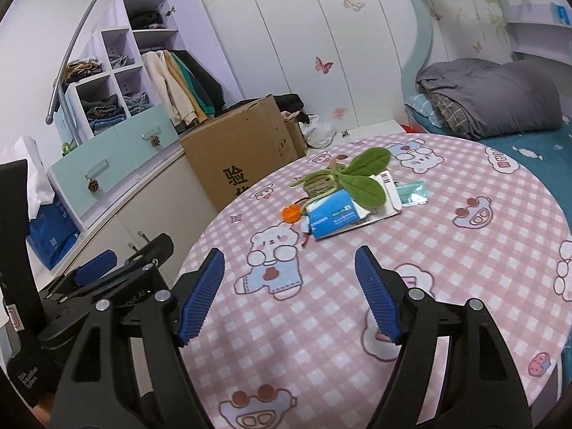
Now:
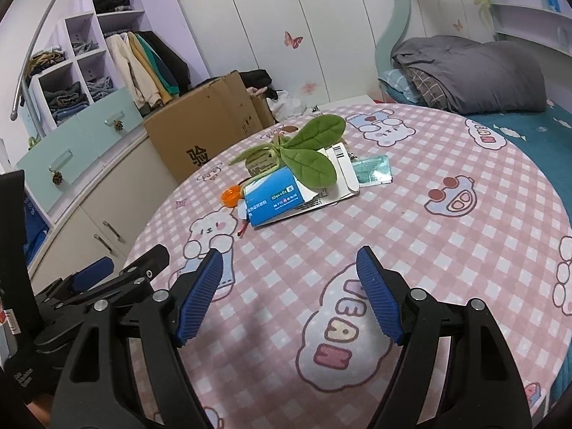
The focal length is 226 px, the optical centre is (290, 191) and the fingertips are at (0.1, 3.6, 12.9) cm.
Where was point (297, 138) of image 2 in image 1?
[352, 166]
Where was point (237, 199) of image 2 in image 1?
[299, 216]
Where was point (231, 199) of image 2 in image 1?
[290, 215]
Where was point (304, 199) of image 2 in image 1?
[359, 216]
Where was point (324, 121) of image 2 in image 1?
[375, 152]
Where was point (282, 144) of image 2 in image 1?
[340, 171]
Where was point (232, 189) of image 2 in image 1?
[290, 207]
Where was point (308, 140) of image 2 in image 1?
[362, 168]
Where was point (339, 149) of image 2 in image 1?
[385, 176]
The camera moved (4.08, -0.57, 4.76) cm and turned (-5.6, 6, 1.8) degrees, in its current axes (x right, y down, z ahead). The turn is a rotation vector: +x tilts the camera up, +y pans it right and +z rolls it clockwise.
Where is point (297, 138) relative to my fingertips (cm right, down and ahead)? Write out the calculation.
Same point in image 1: (352, 166)
Lens distortion: too large to triangulate
Depth ≈ 22.5 cm
Right of the camera = (x - centre x) * depth / focal length = (297 - 290) * 22.5 / 226 = 0.7 cm
Down from the camera = (y - centre y) * depth / focal length = (138 - 191) * 22.5 / 226 = -5.3 cm
From the fingertips = (right, down, depth) - fingertips = (0.7, -5.3, 22.5) - (0.1, 3.6, 12.9) = (0.6, -8.9, 9.6) cm
Between the fingers? no
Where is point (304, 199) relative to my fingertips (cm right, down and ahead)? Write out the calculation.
Same point in image 1: (359, 216)
Lens distortion: too large to triangulate
Depth ≈ 21.1 cm
Right of the camera = (x - centre x) * depth / focal length = (304 - 290) * 21.1 / 226 = 1.3 cm
Down from the camera = (y - centre y) * depth / focal length = (199 - 191) * 21.1 / 226 = 0.7 cm
From the fingertips = (right, down, depth) - fingertips = (1.3, 0.7, 21.1) - (0.1, 3.6, 12.9) = (1.2, -2.9, 8.2) cm
Between the fingers? no
